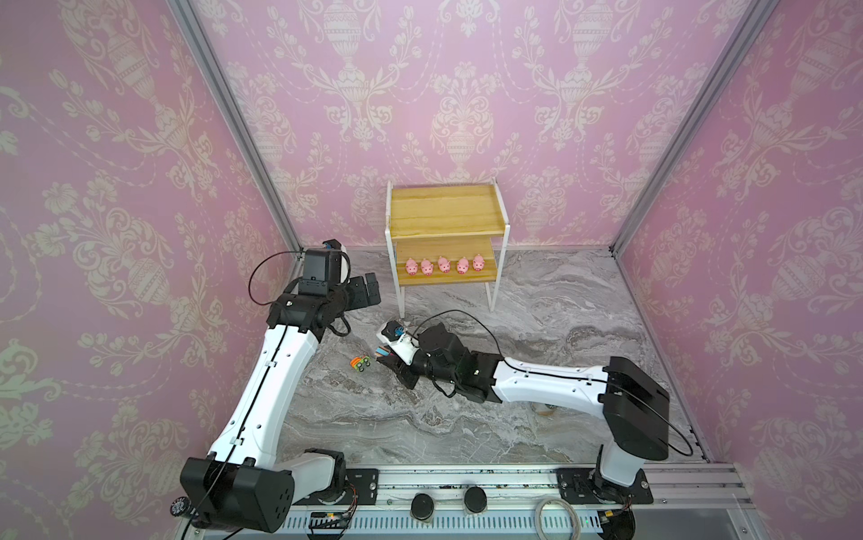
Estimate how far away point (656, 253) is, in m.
1.069
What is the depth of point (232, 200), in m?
0.923
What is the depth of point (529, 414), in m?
0.860
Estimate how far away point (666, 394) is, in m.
0.490
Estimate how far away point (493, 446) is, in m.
0.813
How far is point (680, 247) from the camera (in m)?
0.963
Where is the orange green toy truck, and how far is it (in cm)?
(358, 364), 92.3 cm
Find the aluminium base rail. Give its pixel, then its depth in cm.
(506, 484), 77.1 cm
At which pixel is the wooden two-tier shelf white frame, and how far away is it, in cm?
(436, 235), 79.7 cm
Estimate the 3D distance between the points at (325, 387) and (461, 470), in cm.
41.4
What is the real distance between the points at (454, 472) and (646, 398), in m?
0.491
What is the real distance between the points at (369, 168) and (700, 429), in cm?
117.3
